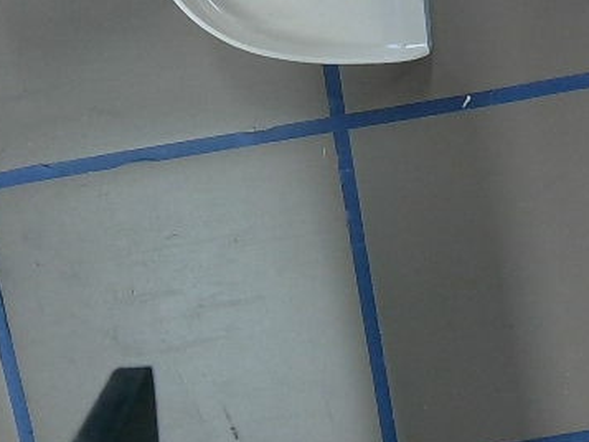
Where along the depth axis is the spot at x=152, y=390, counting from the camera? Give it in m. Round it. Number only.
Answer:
0.14
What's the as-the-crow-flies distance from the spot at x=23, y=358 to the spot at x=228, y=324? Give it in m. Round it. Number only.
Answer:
0.14
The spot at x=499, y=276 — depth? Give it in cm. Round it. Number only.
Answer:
50
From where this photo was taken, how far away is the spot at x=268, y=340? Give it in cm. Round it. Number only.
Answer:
51
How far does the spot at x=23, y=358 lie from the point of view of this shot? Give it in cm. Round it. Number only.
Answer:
52
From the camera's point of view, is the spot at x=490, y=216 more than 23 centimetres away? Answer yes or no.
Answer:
Yes
